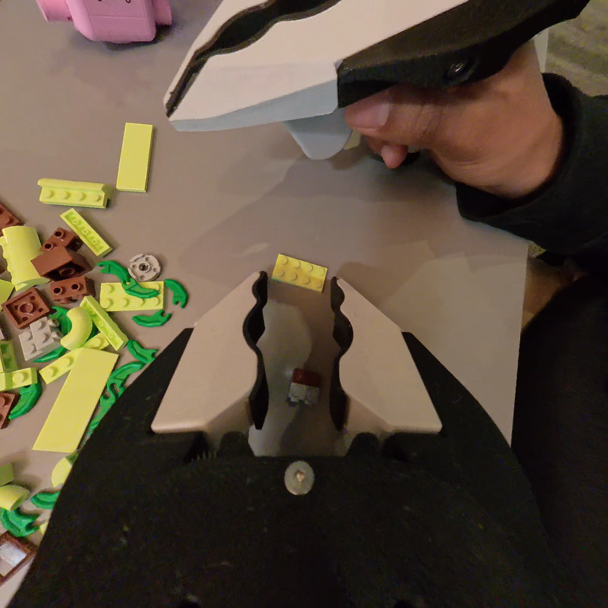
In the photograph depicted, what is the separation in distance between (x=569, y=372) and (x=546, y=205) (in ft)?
0.335

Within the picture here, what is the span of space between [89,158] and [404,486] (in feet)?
0.740

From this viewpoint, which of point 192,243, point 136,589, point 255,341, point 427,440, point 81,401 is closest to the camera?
point 136,589

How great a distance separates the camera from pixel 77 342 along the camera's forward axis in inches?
5.04

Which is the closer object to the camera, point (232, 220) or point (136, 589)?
point (136, 589)

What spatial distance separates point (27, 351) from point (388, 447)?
0.168m

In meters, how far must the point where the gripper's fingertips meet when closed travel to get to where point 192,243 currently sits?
0.072

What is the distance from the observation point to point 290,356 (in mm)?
150

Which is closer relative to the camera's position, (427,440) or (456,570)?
(456,570)

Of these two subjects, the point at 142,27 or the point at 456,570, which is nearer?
the point at 456,570

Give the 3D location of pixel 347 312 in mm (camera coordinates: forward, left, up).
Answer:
(104, -18, -3)

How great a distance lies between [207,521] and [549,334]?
0.743 feet

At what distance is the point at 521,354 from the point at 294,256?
17.4cm

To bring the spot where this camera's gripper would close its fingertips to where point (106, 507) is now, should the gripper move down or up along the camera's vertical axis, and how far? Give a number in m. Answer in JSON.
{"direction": "down", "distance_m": 0.054}

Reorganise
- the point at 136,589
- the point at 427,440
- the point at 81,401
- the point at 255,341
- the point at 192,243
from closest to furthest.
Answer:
the point at 136,589, the point at 427,440, the point at 255,341, the point at 81,401, the point at 192,243

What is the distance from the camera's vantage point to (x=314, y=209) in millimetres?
173

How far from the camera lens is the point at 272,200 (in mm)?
170

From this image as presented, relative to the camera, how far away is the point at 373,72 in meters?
0.078

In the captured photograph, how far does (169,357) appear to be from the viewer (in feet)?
0.269

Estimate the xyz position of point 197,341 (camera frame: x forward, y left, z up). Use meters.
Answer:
(0.089, 0.037, -0.013)

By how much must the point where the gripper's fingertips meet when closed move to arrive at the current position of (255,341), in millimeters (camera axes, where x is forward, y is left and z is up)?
(-64, 17, -28)

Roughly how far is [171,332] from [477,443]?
0.469 feet

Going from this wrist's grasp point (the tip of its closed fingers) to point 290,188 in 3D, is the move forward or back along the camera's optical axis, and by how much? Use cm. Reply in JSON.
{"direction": "forward", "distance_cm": 2.1}

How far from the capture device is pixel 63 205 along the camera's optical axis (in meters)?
0.150

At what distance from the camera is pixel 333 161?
18.4cm

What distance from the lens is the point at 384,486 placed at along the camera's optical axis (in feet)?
0.161

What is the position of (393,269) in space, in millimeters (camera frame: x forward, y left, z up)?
(172, -60, 23)
